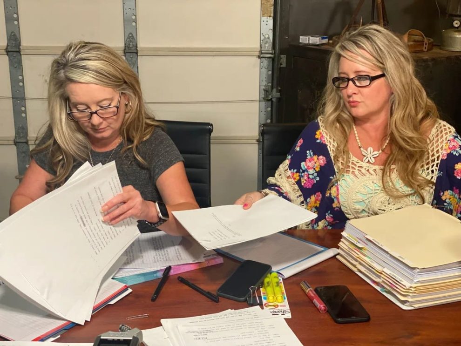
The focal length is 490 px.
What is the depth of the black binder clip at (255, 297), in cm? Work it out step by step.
Opposite edges: (254, 286), (254, 306)
Actual size across the line of sight: about 4.6 cm
Apparent size = 306 - 286 = 20 px
Depth = focal length * actual size / apparent size = 490 * 4.6 / 20 = 112.7 cm
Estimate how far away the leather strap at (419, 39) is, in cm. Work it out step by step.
Opposite edges: (403, 40), (433, 40)
Actual size across the line of sight: about 17.6 cm
Apparent size = 433 - 403 = 30 px
Depth = focal length * actual size / apparent size = 490 * 17.6 / 30 = 287.5 cm
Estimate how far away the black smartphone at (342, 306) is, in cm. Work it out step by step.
Opposite edges: (314, 288), (369, 320)
Actual size across the line of sight: about 14.4 cm
Apparent size = sqrt((369 - 314)^2 + (320 - 288)^2) = 64 px
Depth = focal length * actual size / apparent size = 490 * 14.4 / 64 = 110.2 cm
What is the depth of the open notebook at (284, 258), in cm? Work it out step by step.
Opposite edges: (215, 250), (337, 253)
Actual size across the line of sight: about 34.0 cm
Apparent size = sqrt((337 - 215)^2 + (253 - 250)^2) = 122 px
Depth = focal length * actual size / apparent size = 490 * 34.0 / 122 = 136.6 cm
